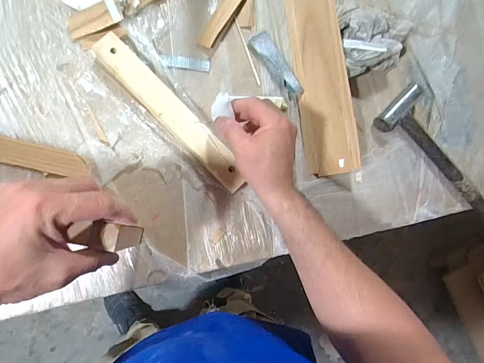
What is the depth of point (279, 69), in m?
0.516
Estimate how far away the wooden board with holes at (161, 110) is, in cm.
48.3
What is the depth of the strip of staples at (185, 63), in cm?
51.0
